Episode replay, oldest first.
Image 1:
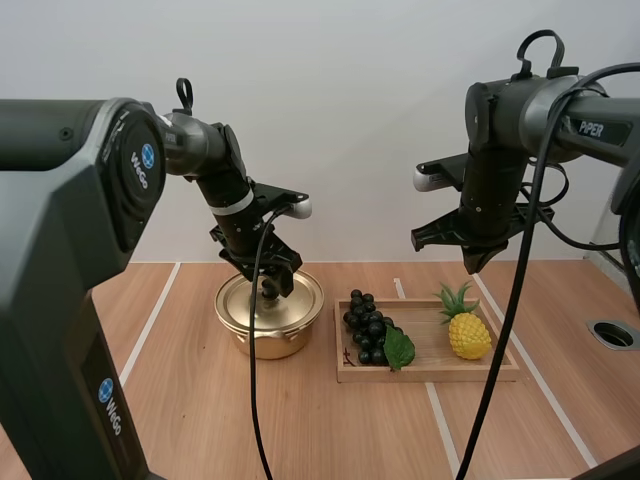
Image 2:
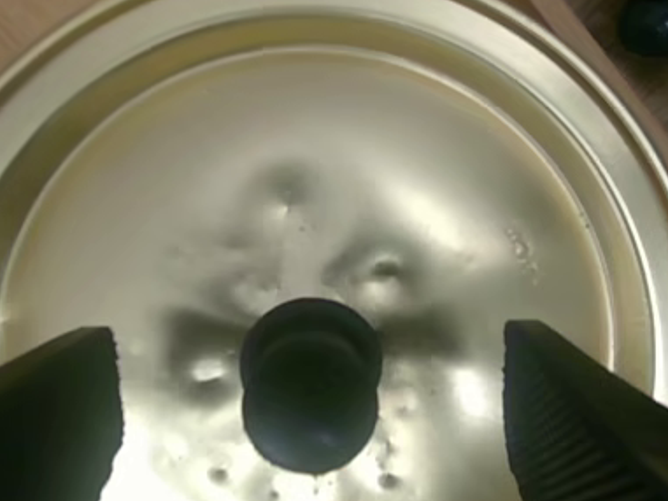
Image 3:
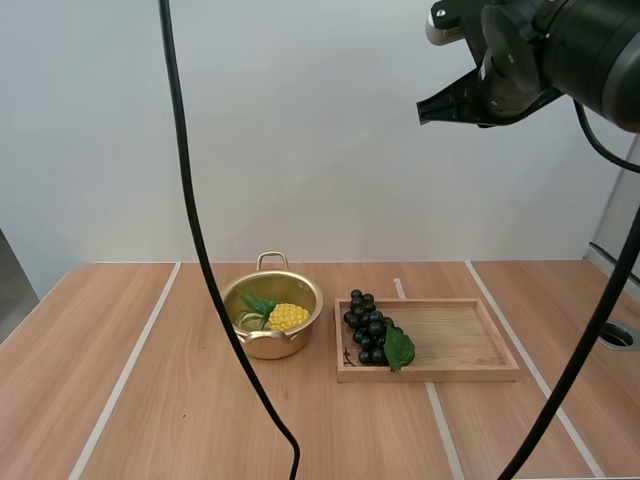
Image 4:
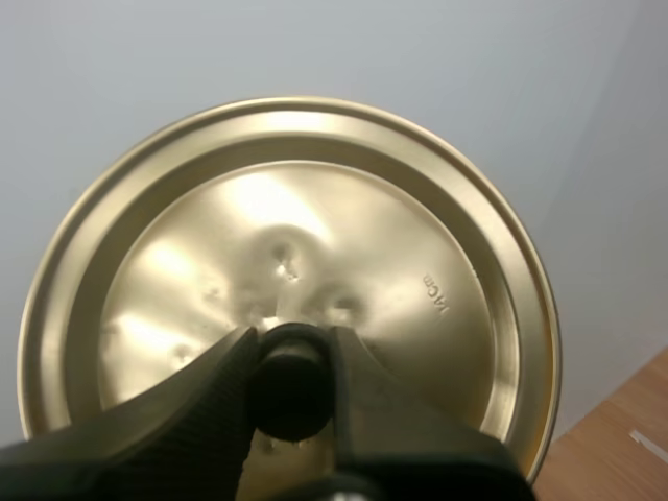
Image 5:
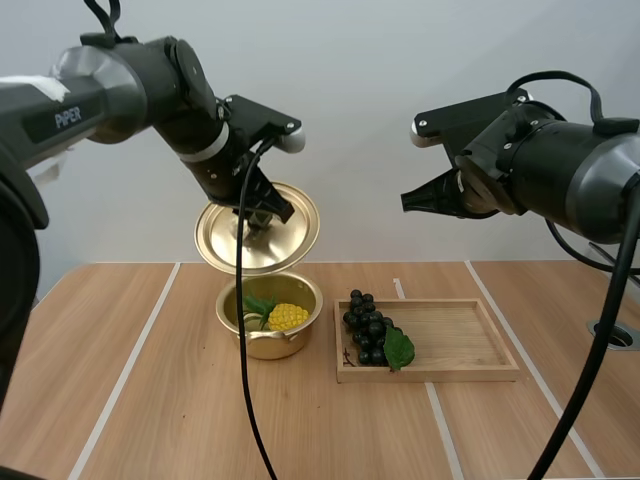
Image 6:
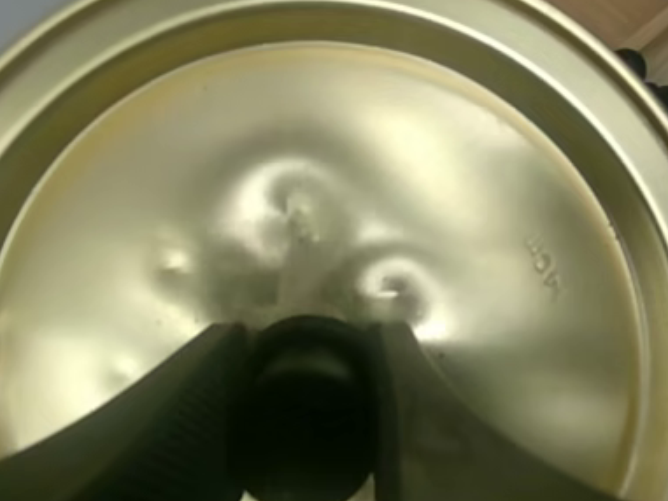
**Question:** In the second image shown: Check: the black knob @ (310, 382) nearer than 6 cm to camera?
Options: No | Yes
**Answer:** No

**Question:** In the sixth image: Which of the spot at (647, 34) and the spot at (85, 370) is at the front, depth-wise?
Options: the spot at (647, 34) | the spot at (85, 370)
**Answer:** the spot at (85, 370)

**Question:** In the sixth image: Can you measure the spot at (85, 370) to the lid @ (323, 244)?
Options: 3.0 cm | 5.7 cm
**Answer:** 5.7 cm

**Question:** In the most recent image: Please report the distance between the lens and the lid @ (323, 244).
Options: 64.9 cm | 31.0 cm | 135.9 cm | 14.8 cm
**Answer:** 14.8 cm

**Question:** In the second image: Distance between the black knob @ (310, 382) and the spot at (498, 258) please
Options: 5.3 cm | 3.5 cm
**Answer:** 5.3 cm

